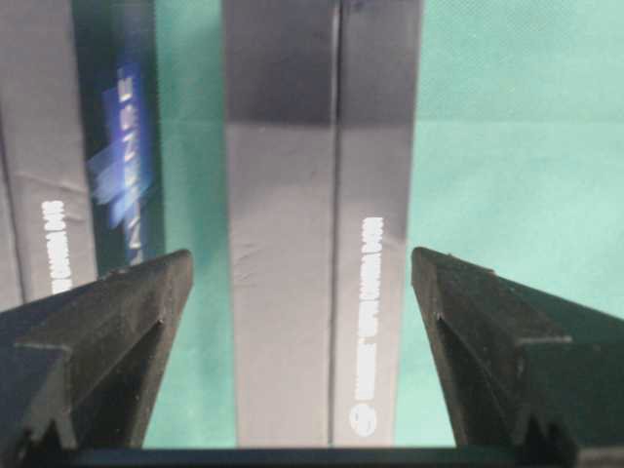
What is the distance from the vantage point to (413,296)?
0.940 ft

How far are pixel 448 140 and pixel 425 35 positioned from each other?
4.3cm

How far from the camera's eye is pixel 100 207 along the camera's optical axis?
193 millimetres

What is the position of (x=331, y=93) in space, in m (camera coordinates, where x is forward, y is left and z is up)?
(0.170, -0.006, 0.040)

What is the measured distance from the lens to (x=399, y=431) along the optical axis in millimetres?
314

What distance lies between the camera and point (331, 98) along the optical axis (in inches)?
6.70

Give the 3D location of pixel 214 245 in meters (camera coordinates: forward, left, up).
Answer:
(0.281, 0.042, -0.002)

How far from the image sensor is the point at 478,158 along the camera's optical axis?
264mm

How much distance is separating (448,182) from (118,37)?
14.2cm

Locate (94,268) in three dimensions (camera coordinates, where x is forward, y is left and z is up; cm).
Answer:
(19.1, 6.5, -0.8)

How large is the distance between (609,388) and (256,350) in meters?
0.133

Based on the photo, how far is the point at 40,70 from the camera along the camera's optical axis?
0.555 feet

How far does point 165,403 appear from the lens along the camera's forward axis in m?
0.311

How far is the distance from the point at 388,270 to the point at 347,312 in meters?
0.018

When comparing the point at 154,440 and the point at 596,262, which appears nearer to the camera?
the point at 596,262

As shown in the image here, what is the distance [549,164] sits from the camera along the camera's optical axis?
264 mm

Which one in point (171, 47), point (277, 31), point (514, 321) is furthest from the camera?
point (171, 47)

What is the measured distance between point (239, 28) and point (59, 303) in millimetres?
91

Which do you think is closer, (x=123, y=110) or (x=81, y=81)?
(x=81, y=81)

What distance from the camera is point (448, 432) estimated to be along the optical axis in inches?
12.33

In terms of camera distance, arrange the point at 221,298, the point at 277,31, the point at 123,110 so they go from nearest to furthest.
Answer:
the point at 277,31 → the point at 123,110 → the point at 221,298

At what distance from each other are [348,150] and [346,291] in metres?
0.043
